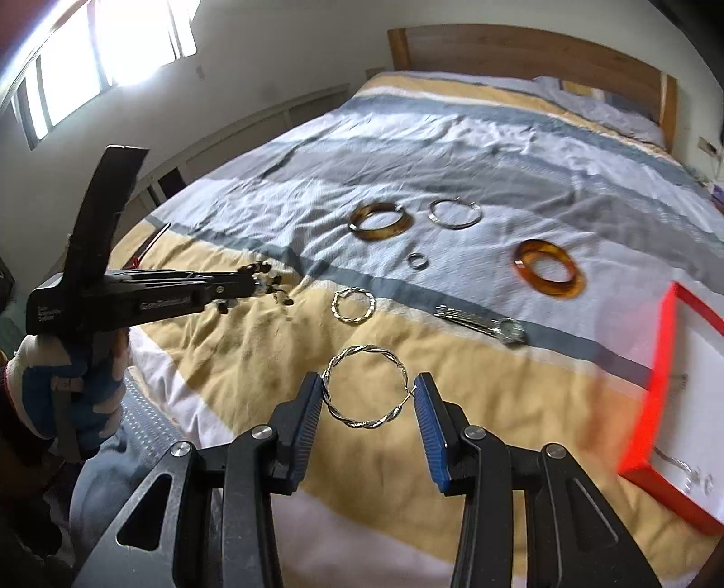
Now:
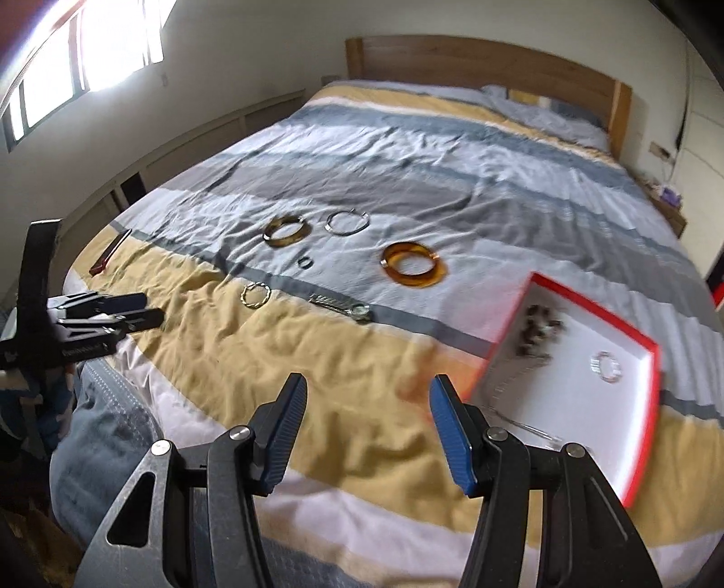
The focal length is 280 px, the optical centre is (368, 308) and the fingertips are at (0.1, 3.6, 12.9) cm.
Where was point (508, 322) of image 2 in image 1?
[660, 343]
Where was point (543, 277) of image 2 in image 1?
[684, 288]
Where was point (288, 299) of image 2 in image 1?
[406, 312]
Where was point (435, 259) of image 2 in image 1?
[571, 262]
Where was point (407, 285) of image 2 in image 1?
[550, 295]
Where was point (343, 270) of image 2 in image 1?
[473, 273]
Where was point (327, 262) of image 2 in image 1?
[449, 262]
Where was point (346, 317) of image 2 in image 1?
[493, 339]
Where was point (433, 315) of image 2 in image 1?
[590, 335]
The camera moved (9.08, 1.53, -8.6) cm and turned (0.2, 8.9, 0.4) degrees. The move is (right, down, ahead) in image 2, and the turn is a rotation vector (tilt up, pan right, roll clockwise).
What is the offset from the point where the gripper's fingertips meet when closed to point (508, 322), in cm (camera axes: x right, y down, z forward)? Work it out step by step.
Same point in image 1: (660, 343)
Lens distortion: too large to triangulate
Depth ≈ 24.7 cm
Right of the camera ≈ 13.6 cm
Down from the camera ≈ 1.3 cm
From the fingertips = (right, down, depth) - fingertips = (13.6, 1.3, 24.7) - (0.1, 3.6, 12.9) = (13.5, -2.3, 11.8) cm
If I closed now, would that point be between the fingertips? no
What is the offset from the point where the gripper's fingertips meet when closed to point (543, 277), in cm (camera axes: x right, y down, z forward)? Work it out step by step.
Same point in image 1: (684, 288)
Lens distortion: too large to triangulate
Depth ≈ 27.9 cm
Right of the camera ≈ 20.4 cm
Down from the camera ≈ -3.7 cm
From the fingertips = (right, down, depth) - fingertips = (20.4, -3.7, 27.9) - (0.1, 3.6, 12.9) = (20.3, -7.3, 15.0) cm
If I closed now, would that point be between the fingertips? no
